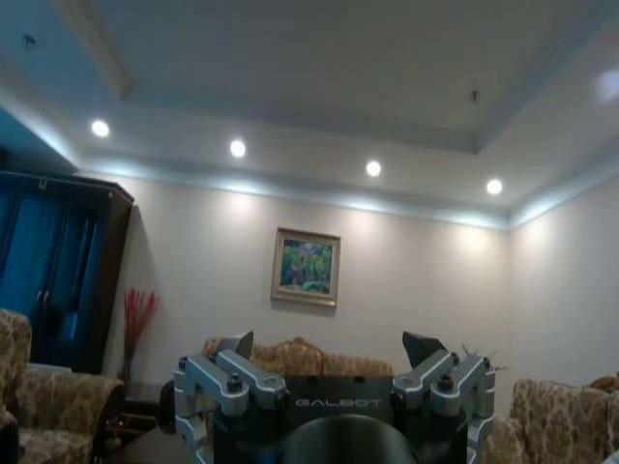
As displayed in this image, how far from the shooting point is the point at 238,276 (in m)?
3.792

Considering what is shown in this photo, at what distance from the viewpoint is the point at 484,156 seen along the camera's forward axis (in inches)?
124.87

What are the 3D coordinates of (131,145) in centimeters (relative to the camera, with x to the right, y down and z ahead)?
(-221.5, -83.1, 380.5)

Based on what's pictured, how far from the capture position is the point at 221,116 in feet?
10.079

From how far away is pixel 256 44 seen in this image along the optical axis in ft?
8.072

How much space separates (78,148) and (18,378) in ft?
8.190

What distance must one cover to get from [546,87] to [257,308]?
3135 mm

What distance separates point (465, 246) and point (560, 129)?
1.552 metres

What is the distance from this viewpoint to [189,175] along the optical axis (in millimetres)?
3993

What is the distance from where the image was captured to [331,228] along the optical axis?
398.0 centimetres

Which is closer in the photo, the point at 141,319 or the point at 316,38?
the point at 316,38

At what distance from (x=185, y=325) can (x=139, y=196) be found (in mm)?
1367

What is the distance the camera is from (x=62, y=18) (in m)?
2.250

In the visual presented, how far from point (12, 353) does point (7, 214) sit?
2026 millimetres

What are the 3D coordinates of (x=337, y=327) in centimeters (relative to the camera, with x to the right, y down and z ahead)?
(29.0, 81.1, 374.1)

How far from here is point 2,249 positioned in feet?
10.882

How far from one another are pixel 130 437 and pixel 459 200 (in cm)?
407.9

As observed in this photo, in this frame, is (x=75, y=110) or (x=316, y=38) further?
(x=75, y=110)

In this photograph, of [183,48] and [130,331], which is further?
[130,331]

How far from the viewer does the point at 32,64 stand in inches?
108.24

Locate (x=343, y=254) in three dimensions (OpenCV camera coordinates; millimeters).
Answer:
(388, 170, 3918)
